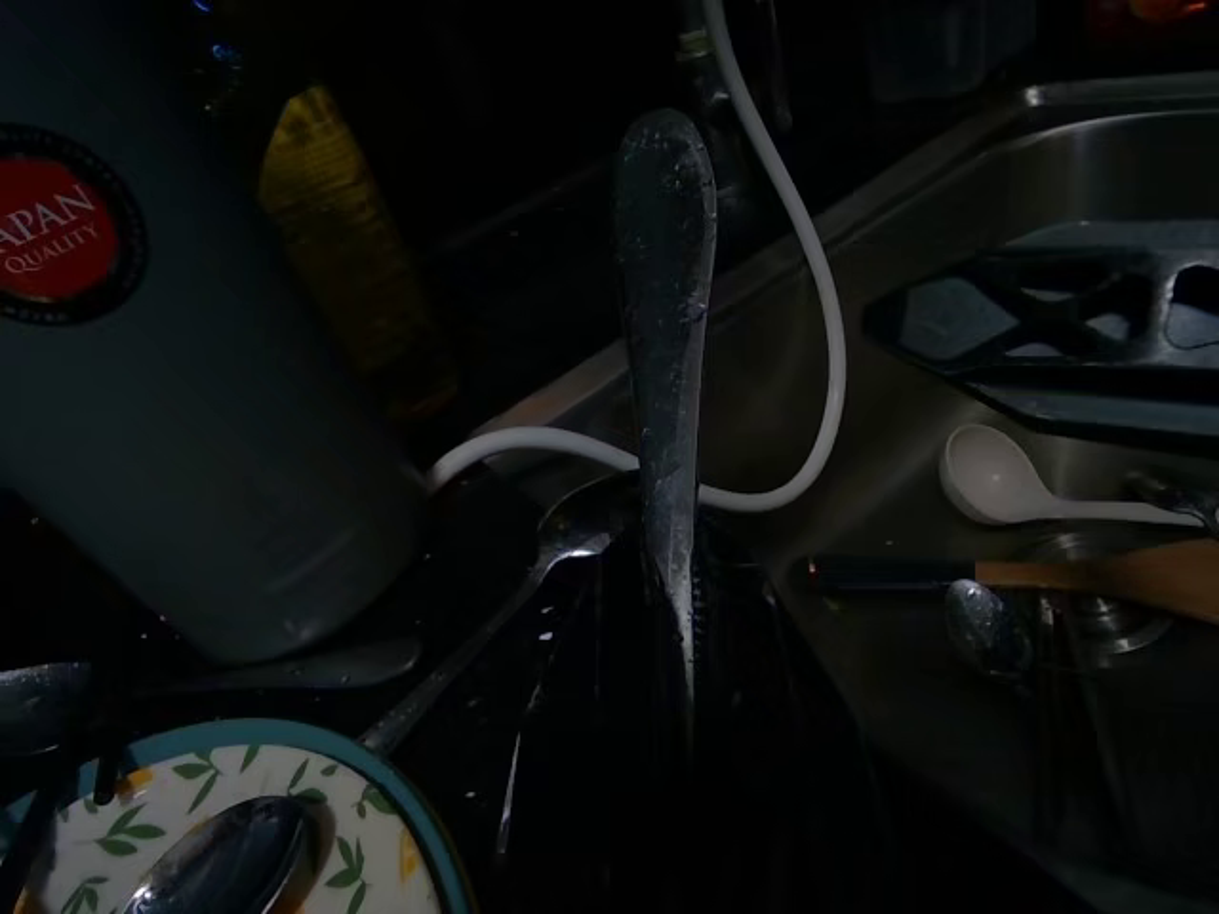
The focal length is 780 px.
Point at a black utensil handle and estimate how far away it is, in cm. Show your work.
Pixel: (835, 572)
Edges: (810, 575), (972, 575)
Size in the image = 972 − 810 = 162 px
True size ≈ 10.0 cm
Depth = focal length × true size / size in the image = 780 × 10.0 / 162 = 48.1 cm
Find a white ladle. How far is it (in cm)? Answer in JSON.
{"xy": [993, 484], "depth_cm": 55.0}
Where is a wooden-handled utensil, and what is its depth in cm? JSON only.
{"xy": [1174, 579], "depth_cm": 44.4}
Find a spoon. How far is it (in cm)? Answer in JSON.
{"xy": [239, 861], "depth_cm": 18.1}
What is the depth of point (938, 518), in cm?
55.1
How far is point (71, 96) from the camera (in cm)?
19.0
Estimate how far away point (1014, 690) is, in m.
0.425
